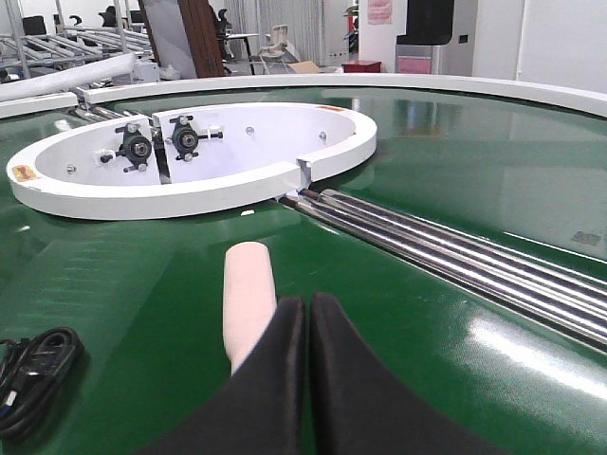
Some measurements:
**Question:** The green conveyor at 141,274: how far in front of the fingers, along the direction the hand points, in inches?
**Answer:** 13.0 inches ahead.

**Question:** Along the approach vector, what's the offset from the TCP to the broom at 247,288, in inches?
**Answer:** The broom at 247,288: 7.9 inches.

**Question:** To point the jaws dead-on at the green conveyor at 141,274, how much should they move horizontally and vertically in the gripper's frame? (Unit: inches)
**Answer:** In the tool frame, pointing the fingers straight at the green conveyor at 141,274 calls for a shift of 6.4 inches left and 6.5 inches down.

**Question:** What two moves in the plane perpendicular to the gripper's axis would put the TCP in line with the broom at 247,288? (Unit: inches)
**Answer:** In the gripper's own frame, pointing the fingers straight at the broom at 247,288 calls for a shift of 1.6 inches left and 4.2 inches down.

